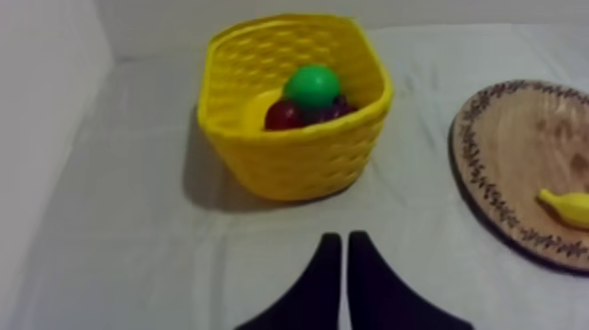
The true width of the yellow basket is 7 in.
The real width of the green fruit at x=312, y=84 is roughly 2 in.
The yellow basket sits 13 in from the camera.
